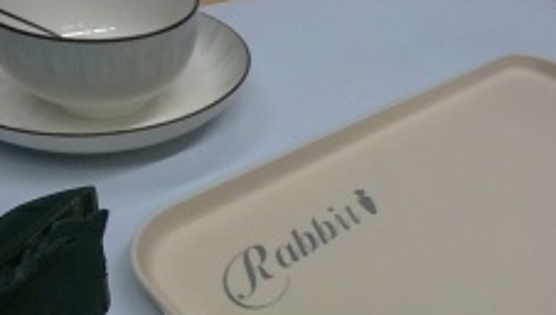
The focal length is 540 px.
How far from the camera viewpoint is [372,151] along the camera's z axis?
0.325m

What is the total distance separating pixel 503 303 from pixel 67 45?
9.31 inches

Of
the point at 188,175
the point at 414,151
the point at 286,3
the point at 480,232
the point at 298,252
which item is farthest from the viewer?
the point at 286,3

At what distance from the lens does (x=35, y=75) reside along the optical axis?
27.8cm

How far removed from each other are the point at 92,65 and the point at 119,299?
11.5cm

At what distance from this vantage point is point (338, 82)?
0.400m

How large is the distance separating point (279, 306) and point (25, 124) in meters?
0.182

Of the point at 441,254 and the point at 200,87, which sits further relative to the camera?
the point at 200,87

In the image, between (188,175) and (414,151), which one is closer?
(188,175)

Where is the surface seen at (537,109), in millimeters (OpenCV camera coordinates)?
(195, -36, 389)

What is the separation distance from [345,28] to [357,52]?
49 mm

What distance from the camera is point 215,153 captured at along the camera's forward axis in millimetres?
315

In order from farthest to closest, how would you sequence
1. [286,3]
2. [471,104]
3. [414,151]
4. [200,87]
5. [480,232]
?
[286,3] > [471,104] > [200,87] > [414,151] > [480,232]

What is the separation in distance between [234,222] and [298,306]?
2.28 inches

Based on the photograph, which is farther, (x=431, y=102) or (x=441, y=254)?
(x=431, y=102)

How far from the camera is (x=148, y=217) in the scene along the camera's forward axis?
0.249 meters

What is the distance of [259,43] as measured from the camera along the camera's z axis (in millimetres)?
441

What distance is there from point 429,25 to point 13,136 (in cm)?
37.7

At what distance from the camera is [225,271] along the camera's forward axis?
239mm

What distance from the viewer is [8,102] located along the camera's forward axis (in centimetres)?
32.7

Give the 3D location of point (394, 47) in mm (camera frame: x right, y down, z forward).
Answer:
(101, -94, 460)

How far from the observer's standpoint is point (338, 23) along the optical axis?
0.492 metres

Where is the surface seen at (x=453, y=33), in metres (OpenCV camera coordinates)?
(0.166, -0.117, 0.500)
